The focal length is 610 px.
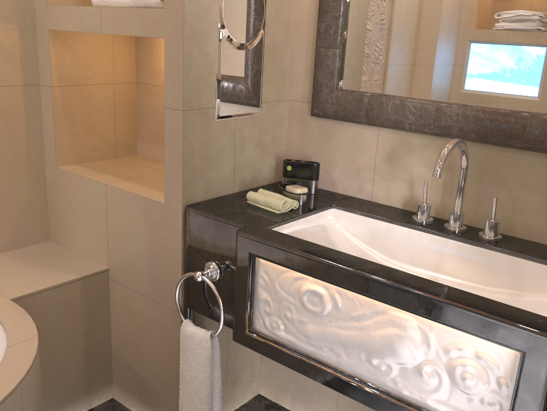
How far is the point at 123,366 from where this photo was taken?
85.9 inches

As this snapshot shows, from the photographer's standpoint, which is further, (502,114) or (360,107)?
(360,107)

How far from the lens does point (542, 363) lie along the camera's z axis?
45.7 inches

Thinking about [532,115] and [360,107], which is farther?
[360,107]

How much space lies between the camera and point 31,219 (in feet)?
7.43

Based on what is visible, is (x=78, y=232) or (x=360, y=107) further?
(x=78, y=232)

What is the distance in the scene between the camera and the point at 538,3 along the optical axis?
60.5 inches

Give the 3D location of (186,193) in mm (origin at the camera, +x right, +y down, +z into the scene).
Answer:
(-260, -35, 1810)

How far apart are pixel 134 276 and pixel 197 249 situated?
0.35 metres

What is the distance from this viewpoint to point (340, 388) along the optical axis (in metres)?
1.49

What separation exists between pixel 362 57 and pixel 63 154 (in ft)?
3.74

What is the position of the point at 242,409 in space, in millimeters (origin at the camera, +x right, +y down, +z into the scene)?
(-116, 767, 2253)

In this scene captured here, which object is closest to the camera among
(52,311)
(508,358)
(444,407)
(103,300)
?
(508,358)

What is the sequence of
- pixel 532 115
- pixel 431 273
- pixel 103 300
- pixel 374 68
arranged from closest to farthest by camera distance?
pixel 532 115
pixel 431 273
pixel 374 68
pixel 103 300

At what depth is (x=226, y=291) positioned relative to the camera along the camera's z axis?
69.1 inches

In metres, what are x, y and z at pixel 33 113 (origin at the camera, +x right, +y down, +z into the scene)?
(-0.87, -0.33, 2.18)

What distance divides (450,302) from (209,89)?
937mm

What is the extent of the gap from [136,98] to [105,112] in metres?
0.16

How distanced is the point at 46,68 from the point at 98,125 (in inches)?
11.4

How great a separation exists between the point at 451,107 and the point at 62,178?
4.50 feet

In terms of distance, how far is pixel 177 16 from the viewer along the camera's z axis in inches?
65.7

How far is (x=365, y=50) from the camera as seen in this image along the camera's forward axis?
6.10ft

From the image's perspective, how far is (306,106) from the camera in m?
2.06
